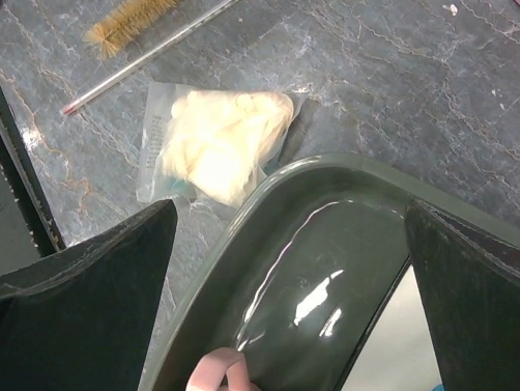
1. What distance lies between the whitish bag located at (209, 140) and the tips of the gripper?
14.8 centimetres
